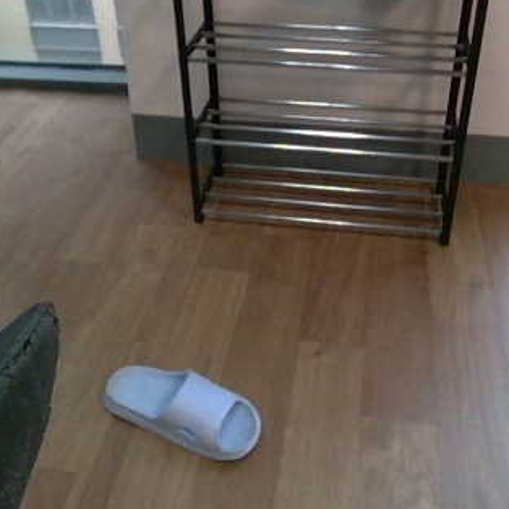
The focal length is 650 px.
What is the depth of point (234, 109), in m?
1.29
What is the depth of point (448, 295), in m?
1.01
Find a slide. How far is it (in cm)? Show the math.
Pixel: (185, 410)
Endpoints: (169, 439), (199, 374)
Size in the image = √((199 − 169)² + (439 − 374)²) = 72 px
Physical size ≈ 8.3 cm
Depth = focal length × physical size ÷ size in the image = 650 × 8.3 ÷ 72 = 74.9 cm
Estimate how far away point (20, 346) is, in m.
0.09
